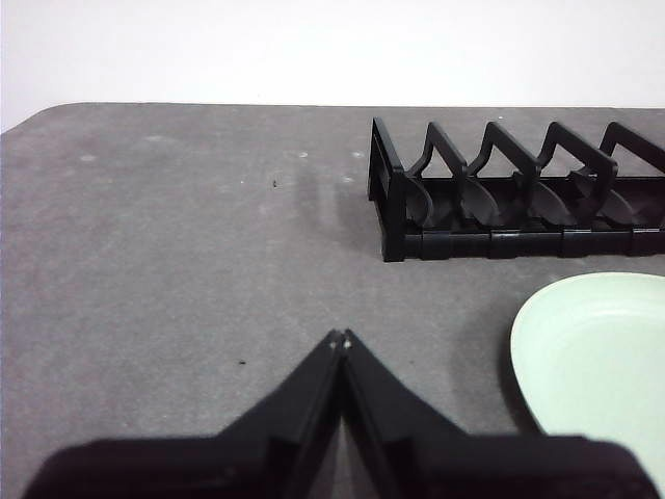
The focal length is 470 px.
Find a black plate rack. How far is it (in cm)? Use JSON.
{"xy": [592, 210], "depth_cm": 36.9}
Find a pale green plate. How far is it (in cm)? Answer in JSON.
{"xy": [587, 337], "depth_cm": 29.5}
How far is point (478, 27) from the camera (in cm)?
67.7
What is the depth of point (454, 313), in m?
0.319
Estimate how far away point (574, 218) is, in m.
0.381
